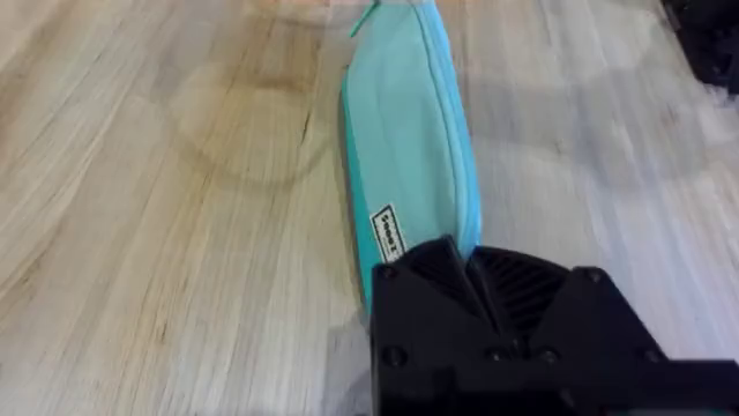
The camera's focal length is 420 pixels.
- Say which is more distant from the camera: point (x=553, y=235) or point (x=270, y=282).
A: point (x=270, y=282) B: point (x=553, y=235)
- B
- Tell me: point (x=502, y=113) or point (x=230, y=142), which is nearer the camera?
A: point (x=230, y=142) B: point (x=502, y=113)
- A
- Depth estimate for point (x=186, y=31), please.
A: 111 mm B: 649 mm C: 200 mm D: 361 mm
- D
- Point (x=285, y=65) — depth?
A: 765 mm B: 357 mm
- B
